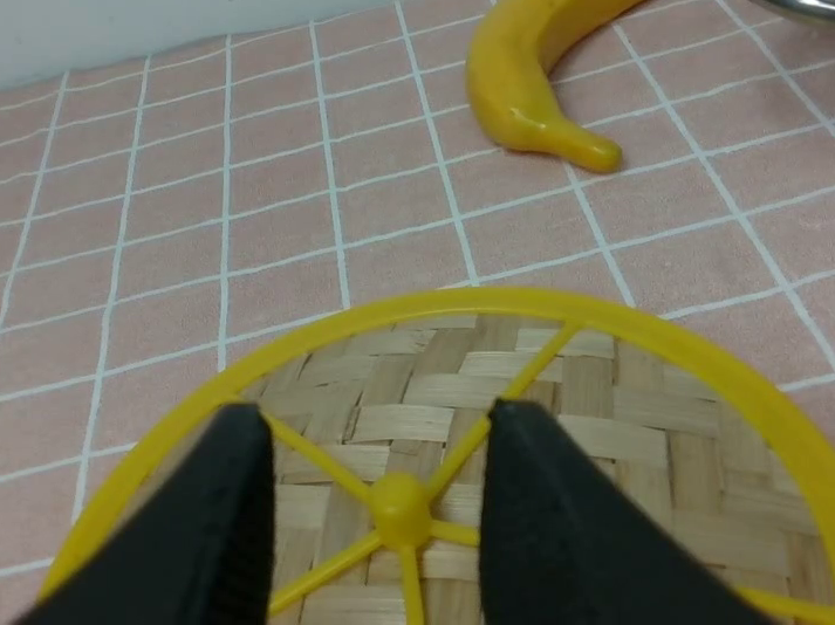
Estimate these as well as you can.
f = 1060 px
### Before I do anything, I need to know how wide the yellow hub located at [399, 498] is. Report lengths in cm.
About 1.4cm.

### how far away is the yellow hub located at [399, 498] from the camera in this shot
Report lengths in cm.
About 25.6cm.

